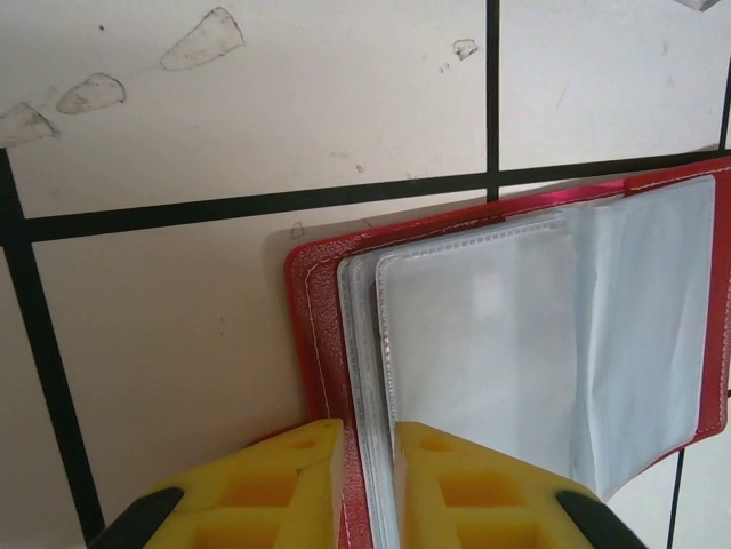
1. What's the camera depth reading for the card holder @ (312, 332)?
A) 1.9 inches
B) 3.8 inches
B) 3.8 inches
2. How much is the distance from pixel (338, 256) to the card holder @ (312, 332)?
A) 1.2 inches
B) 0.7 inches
B) 0.7 inches
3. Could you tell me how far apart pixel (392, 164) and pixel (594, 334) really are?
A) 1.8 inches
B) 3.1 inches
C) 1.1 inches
B) 3.1 inches
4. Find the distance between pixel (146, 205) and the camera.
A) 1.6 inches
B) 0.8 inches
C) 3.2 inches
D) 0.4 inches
C) 3.2 inches
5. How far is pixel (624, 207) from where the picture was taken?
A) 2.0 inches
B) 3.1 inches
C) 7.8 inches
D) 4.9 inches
D) 4.9 inches
